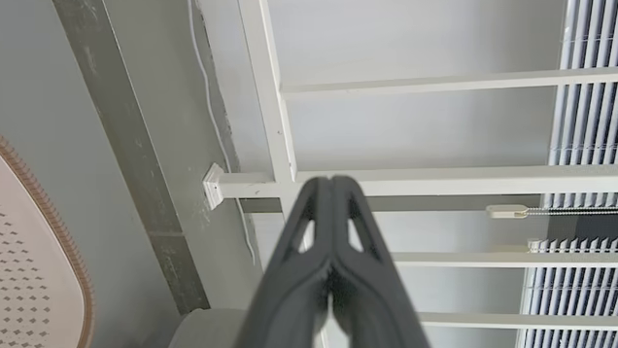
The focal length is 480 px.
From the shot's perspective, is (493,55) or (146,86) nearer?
(146,86)

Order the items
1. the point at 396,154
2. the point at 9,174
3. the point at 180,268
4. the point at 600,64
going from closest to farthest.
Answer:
the point at 9,174, the point at 600,64, the point at 180,268, the point at 396,154

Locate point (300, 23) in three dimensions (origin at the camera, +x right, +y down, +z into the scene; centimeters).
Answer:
(-1.7, -32.5, 102.3)

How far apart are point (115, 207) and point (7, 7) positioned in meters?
0.34

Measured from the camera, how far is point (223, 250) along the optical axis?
1.05 m

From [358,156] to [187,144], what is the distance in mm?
446

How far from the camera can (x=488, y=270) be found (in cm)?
114.2

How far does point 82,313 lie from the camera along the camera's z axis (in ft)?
1.67

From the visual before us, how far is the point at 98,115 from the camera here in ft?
2.48

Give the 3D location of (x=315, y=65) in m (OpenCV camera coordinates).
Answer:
(0.015, -0.245, 1.070)

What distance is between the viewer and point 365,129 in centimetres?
113.6

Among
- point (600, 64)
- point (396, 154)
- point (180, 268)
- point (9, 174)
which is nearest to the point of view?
point (9, 174)

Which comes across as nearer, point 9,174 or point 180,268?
point 9,174

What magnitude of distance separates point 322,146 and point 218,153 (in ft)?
0.87

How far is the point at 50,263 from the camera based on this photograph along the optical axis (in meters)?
0.49

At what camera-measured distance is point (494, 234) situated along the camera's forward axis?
3.819ft

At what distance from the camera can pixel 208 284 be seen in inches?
38.25

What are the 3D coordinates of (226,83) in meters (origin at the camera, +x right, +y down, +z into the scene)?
(-0.191, -0.214, 1.114)

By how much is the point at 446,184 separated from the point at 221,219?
0.48 metres

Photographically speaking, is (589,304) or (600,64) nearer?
(600,64)

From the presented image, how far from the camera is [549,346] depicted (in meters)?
1.11

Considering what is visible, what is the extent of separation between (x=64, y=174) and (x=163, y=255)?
0.29 metres

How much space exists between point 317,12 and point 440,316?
756 mm
